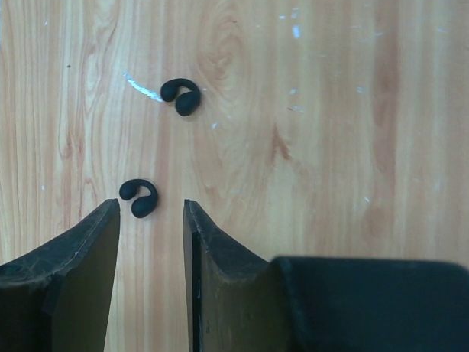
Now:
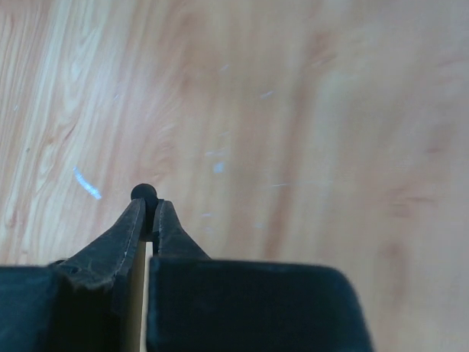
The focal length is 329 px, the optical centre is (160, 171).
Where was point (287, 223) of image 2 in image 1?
[399, 78]
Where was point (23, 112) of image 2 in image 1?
[55, 26]
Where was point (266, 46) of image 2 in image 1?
out of view
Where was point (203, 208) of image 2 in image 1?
[287, 84]
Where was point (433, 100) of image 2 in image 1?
out of view
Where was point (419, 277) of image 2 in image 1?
out of view
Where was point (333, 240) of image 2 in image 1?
[468, 85]
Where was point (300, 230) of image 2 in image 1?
[419, 83]
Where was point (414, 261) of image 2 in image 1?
out of view
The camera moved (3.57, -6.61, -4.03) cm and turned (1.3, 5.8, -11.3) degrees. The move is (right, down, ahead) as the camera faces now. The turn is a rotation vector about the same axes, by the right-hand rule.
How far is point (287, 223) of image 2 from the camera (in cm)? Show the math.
Match in image 1: (399, 78)
Lens distortion: small
Corrected for the turn = (399, 78) rotated by (-1.3, -5.8, 11.3) degrees = (362, 134)
Shift in y = 134 - 223 = -89 px
Pixels from centre = 134 - 171 = -37 px
Depth = (focal length * move down - pixels from centre * move ahead) / shift = (329 * (-6.61) - (-37) * (-4.03)) / (-89) = (-2174.69 - 149.11) / (-89) = -2323.8 / (-89) = 26.1 cm
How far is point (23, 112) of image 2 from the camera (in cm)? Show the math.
Match in image 1: (55, 26)
Lens distortion: small
Corrected for the turn = (55, 26) rotated by (-1.3, -5.8, 11.3) degrees = (50, 9)
Shift in y = 9 - 112 = -103 px
Pixels from centre = 9 - 171 = -162 px
Depth = (focal length * move down - pixels from centre * move ahead) / shift = (329 * (-6.61) - (-162) * (-4.03)) / (-103) = (-2174.69 - 652.86) / (-103) = -2827.55 / (-103) = 27.5 cm
